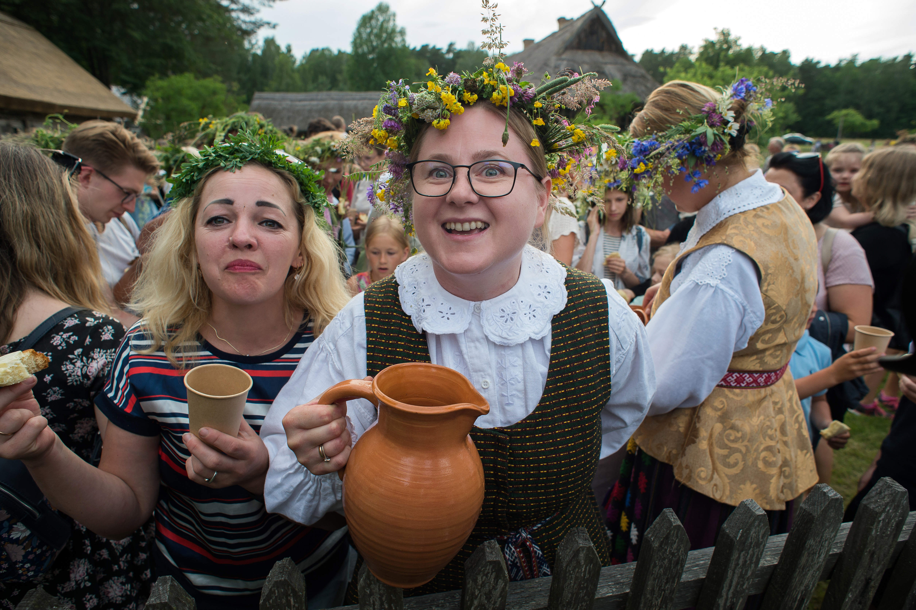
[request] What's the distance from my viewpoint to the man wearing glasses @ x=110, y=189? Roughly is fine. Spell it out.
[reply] one thousand five hundred sixty-four millimetres
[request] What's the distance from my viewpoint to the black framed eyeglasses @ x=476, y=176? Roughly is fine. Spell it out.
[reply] seven hundred three millimetres
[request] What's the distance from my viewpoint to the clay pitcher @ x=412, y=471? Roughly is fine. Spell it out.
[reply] five hundred sixty millimetres
